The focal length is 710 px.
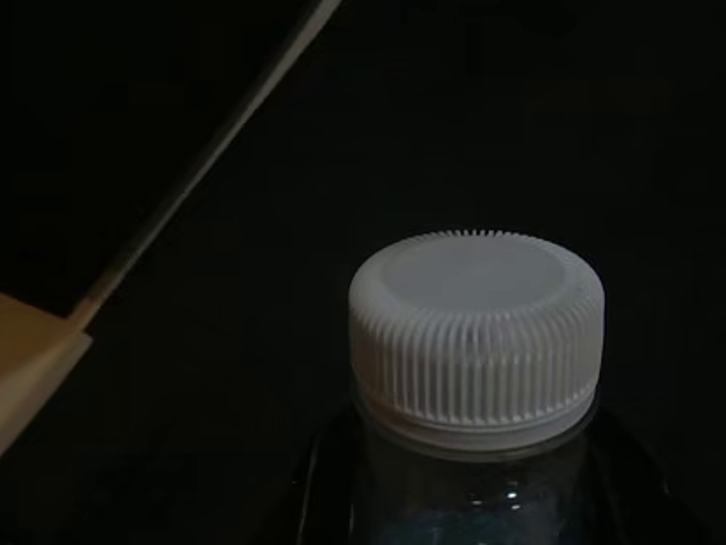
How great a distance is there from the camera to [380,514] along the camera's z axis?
7.6 centimetres

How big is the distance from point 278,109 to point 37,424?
12.45 inches

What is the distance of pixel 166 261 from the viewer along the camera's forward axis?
582mm

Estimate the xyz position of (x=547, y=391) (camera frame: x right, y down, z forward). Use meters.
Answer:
(0.018, 0.012, 0.069)

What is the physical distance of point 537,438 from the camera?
7.1cm

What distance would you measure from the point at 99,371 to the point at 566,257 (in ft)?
1.781

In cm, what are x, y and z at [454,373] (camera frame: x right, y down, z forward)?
(0.9, 1.0, 6.8)

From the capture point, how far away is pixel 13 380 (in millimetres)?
565

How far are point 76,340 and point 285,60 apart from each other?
0.291 metres

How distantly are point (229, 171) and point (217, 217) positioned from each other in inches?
1.61

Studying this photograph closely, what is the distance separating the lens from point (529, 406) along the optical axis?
0.069 metres

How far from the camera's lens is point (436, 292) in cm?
7.2

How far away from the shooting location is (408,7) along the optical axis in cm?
63.1

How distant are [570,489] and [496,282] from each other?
0.078ft

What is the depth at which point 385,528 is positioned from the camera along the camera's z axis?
7.6 cm

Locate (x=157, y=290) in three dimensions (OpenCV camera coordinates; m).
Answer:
(-0.164, 0.014, 0.577)

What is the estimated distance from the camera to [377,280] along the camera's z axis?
2.94 inches

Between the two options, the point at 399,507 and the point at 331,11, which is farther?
the point at 331,11

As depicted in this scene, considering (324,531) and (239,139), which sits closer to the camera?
(324,531)

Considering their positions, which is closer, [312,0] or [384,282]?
[384,282]
